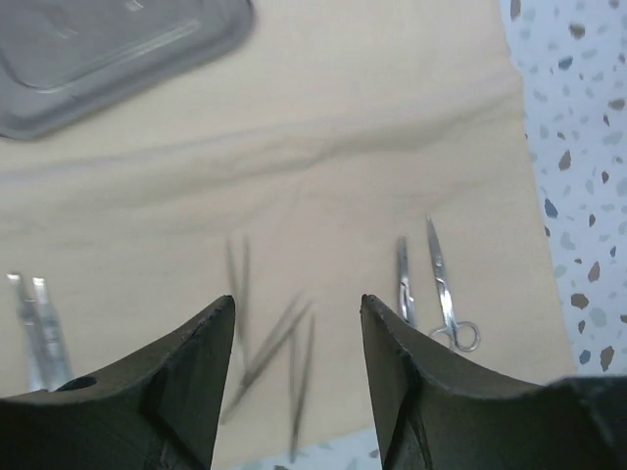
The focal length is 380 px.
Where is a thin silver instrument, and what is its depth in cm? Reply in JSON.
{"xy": [452, 327], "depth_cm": 36.5}
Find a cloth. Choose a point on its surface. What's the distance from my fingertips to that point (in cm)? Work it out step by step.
Where the fingertips would meet: pixel (298, 301), depth ≈ 14.8 cm
Cloth: pixel (362, 117), depth ≈ 35.8 cm
Ahead = object depth − fingertip depth = 35.8 − 14.8 = 21.0 cm
Right of the fingertips ≈ 4.9 cm
Down from the fingertips ≈ -13.8 cm
Distance = √(ahead² + right² + down²) = √(21.0² + 4.9² + (-13.8)²) = 25.6 cm
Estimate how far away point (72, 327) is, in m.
0.315
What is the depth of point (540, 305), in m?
0.380
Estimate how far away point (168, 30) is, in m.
0.333
